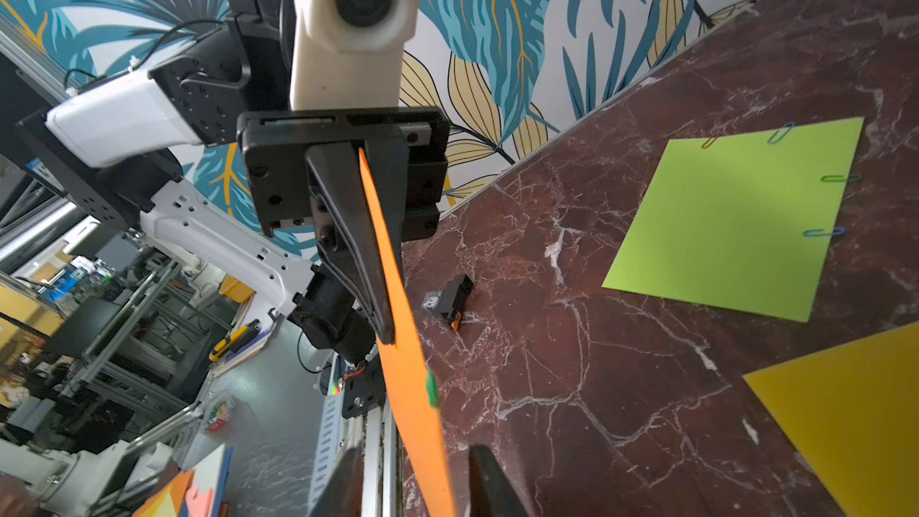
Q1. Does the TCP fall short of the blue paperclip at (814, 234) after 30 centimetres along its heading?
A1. No

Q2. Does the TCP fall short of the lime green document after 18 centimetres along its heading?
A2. Yes

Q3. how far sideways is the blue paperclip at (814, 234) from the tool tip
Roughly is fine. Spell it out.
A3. Right: thirty-two centimetres

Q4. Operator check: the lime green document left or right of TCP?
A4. Right

